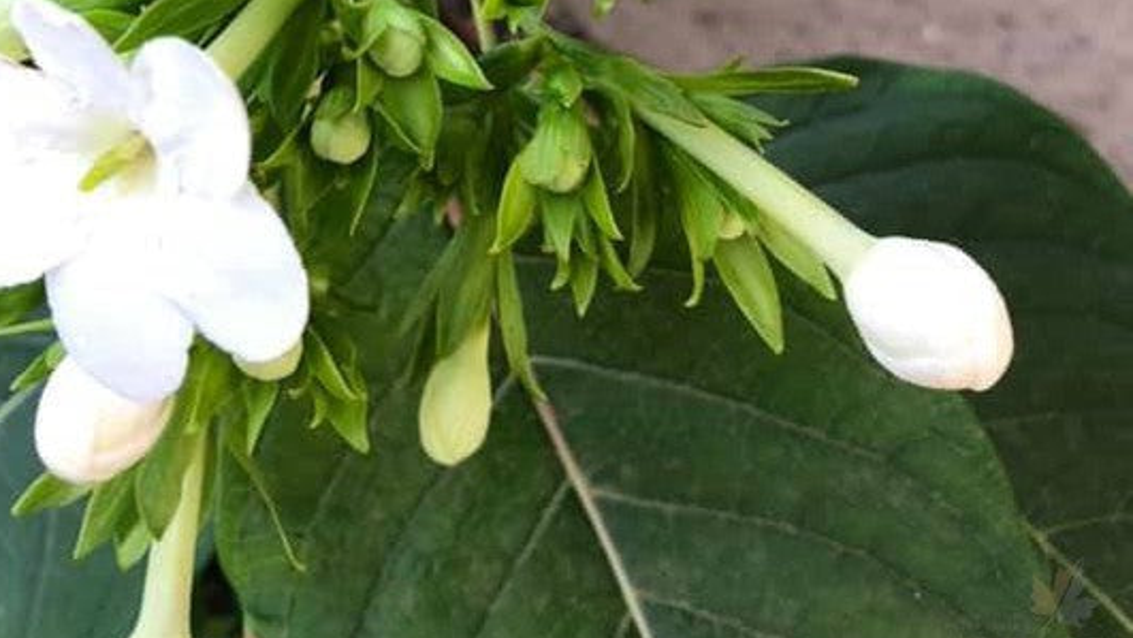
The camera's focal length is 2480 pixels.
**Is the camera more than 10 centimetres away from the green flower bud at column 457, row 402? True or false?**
True

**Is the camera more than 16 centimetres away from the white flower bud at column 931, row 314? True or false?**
True

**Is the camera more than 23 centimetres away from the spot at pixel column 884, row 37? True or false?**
True

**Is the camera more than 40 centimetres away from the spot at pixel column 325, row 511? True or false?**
False

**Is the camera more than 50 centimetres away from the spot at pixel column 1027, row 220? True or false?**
False

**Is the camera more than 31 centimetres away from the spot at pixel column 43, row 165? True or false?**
False

